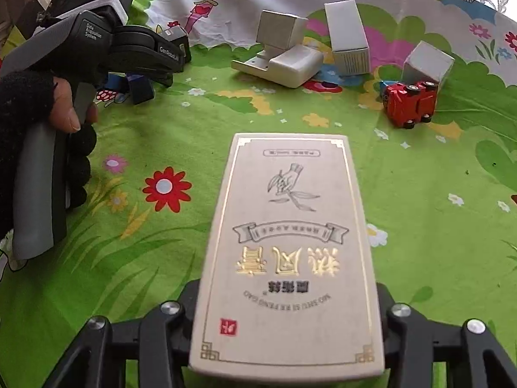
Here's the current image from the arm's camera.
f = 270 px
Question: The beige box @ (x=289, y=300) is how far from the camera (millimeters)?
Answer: 66 mm.

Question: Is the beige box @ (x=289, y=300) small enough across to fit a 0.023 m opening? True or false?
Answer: False.

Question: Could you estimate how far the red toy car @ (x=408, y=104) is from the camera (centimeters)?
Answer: 19.4 cm.

